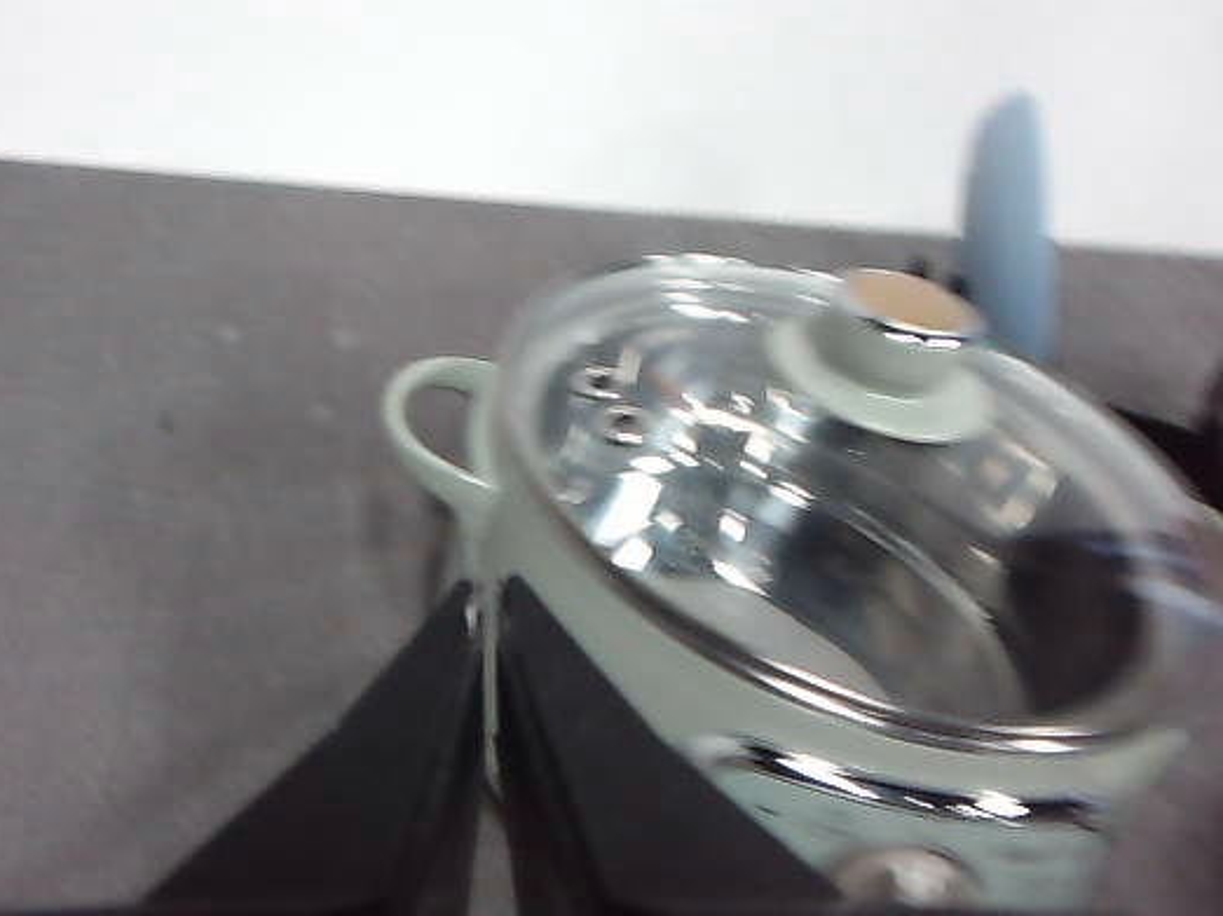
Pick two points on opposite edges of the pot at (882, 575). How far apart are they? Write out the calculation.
Actual span ≈ 24.3 cm
Opposite edges: (537, 297), (1141, 788)
Span in the image = sqrt((1141 - 537)^2 + (788 - 297)^2) = 778 px
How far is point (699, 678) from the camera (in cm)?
27.9
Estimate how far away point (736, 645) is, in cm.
28.0
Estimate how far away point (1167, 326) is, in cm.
84.9
